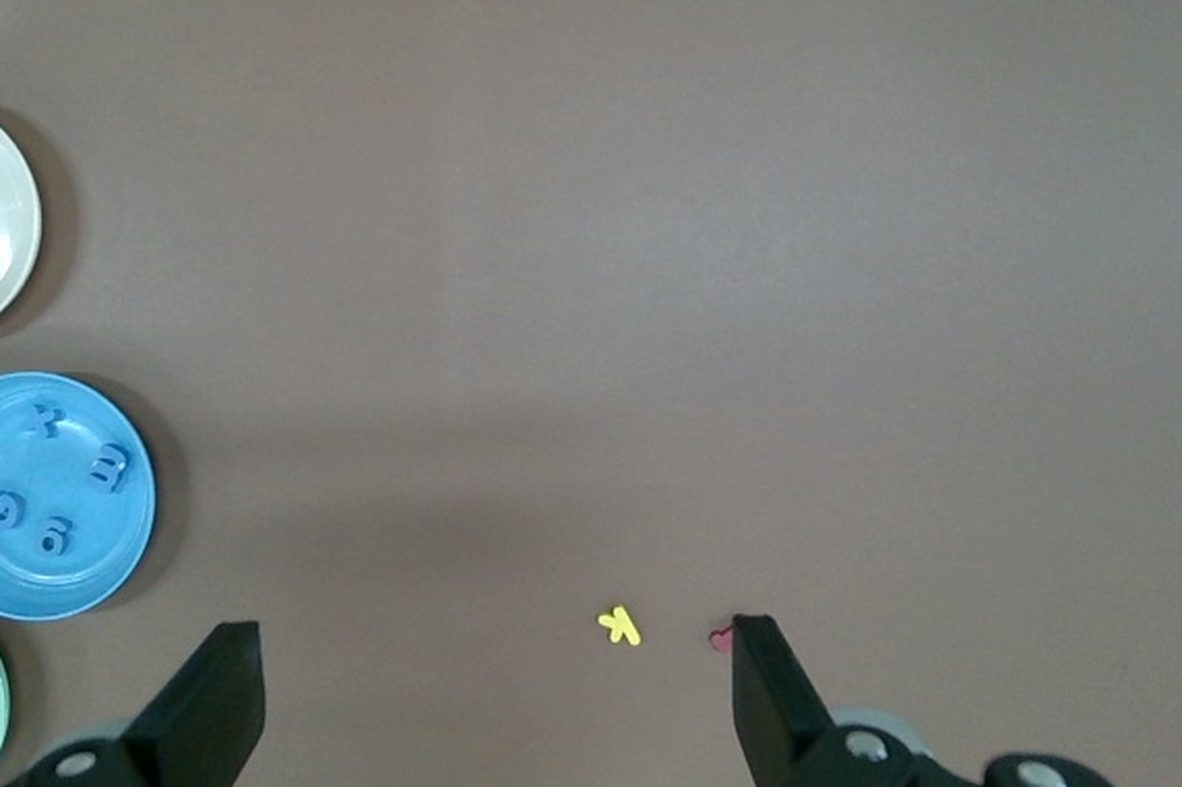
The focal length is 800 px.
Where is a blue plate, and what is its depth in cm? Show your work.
Pixel: (34, 478)
Opposite edges: (34, 372), (34, 618)
Apparent size = 618 - 372 = 246 px
Real size ≈ 19.6 cm
Depth = focal length * real size / apparent size = 800 * 19.6 / 246 = 63.7 cm
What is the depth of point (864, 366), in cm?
61.6
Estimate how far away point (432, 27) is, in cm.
62.7
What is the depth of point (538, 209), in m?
0.626
